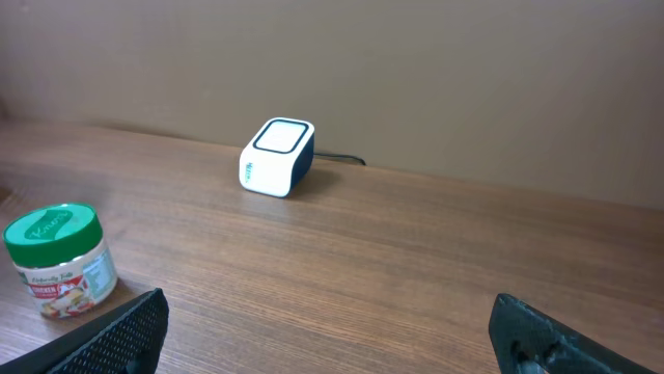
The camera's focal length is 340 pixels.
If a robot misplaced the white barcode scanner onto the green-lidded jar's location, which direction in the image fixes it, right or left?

right

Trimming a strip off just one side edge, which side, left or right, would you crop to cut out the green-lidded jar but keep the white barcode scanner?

left

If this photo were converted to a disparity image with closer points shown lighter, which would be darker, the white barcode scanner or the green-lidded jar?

the white barcode scanner

